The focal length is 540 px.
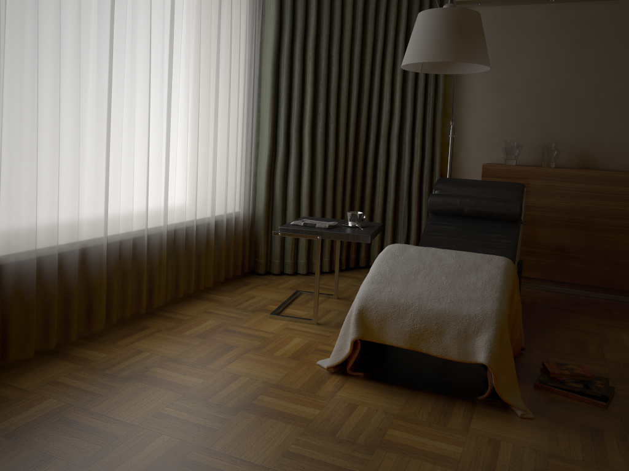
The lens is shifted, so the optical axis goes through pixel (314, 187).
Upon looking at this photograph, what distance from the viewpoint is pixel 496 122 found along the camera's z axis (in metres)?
4.44

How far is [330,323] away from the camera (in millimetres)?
3013

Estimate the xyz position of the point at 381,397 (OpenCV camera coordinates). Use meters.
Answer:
(0.27, 0.84, 2.16)

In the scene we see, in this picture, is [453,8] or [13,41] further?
[453,8]

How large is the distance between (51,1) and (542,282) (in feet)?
11.8

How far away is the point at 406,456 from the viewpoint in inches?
69.3

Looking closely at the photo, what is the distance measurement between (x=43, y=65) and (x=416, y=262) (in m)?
1.83

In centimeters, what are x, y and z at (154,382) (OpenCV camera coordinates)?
(-65, 79, 220)

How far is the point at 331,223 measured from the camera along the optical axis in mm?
3104

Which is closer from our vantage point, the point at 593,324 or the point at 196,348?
the point at 196,348

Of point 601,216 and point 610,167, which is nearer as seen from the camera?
point 601,216

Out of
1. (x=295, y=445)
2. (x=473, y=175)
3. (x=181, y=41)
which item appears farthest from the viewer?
(x=473, y=175)

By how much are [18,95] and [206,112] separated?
1275mm

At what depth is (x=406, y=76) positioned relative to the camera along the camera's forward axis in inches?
169

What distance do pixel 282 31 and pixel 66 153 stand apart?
194cm

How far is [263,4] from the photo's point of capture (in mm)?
3869

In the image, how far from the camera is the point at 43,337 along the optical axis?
2367mm

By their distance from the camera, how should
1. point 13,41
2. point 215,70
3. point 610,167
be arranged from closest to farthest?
point 13,41, point 215,70, point 610,167

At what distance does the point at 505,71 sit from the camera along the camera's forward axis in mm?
4392

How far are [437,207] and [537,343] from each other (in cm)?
100

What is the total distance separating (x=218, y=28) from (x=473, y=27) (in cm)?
157

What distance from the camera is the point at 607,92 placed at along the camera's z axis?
4.11 m

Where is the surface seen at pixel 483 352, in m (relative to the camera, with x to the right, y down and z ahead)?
(0.64, 0.63, 2.05)
